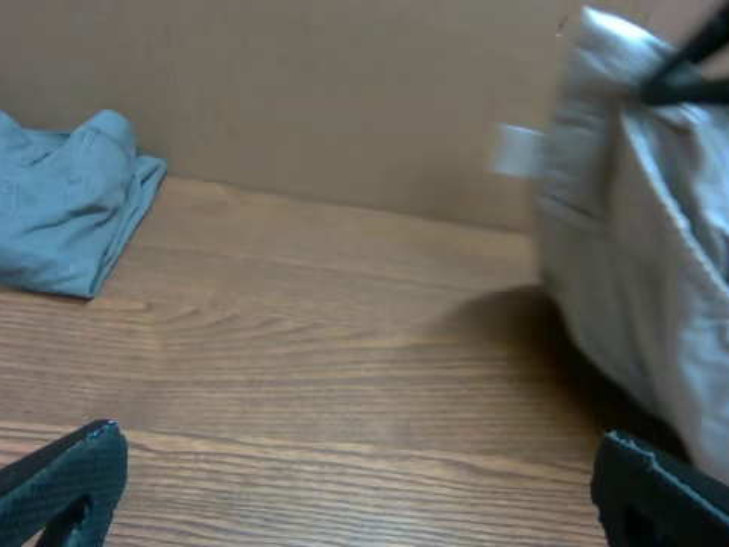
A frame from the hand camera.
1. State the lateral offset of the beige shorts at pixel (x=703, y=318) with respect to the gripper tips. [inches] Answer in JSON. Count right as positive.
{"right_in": 6.8}
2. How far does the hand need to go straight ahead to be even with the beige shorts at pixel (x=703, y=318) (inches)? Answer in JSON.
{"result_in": 5.7}
